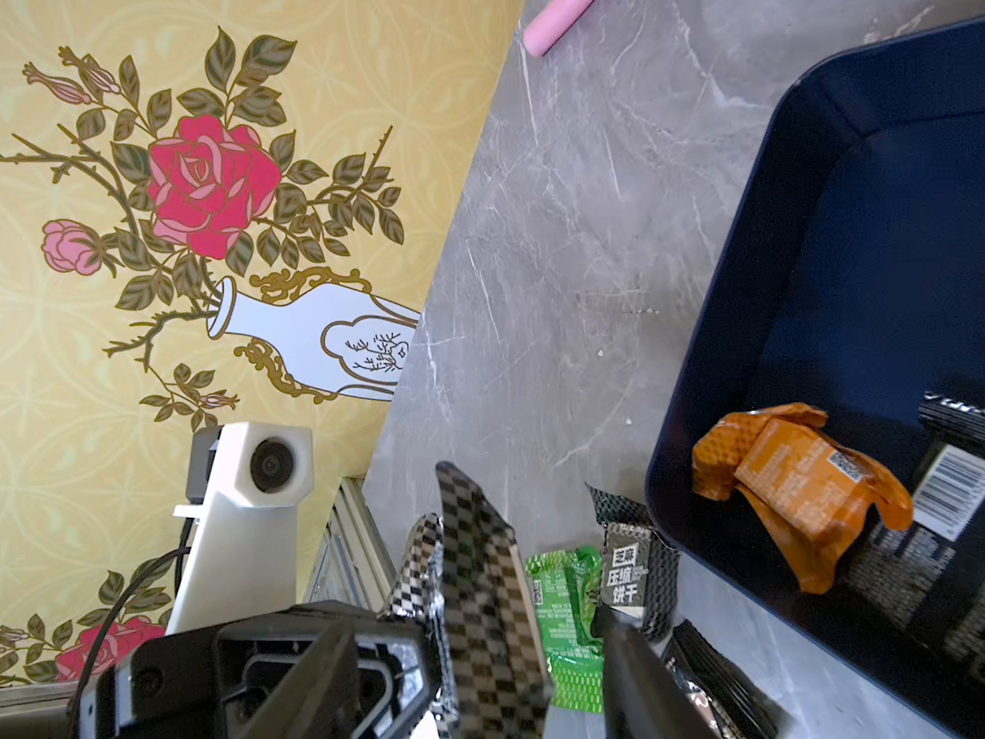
Moving straight from the camera at a steady speed, which of the orange cookie packet at (x=808, y=484) or the green cookie packet at (x=562, y=572) would be reached sooner?
the orange cookie packet
Turning the picture a quarter turn counterclockwise, is the orange cookie packet at (x=808, y=484) then below or above the black checkered packet at (x=614, y=510)?
above
To stretch a string straight from the camera to one object, which needs the longer string, the orange cookie packet at (x=808, y=484) or the green cookie packet at (x=562, y=572)?
the green cookie packet
In a horizontally mirrored copy of this shot, the black checkered packet at (x=614, y=510) sits on which side of the orange cookie packet at (x=808, y=484), left or right?
right
